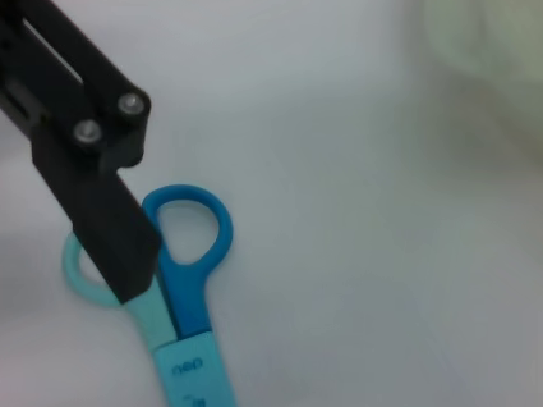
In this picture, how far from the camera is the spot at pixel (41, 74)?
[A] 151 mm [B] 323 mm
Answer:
A
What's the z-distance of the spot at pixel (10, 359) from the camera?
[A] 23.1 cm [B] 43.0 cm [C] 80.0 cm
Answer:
A
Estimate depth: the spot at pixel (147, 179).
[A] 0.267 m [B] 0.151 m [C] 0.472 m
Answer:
A
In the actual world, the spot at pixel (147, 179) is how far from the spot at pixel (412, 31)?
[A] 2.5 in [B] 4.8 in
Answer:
B
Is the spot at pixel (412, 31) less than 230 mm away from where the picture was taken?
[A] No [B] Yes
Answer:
A
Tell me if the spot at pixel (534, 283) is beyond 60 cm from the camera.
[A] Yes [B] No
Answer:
B
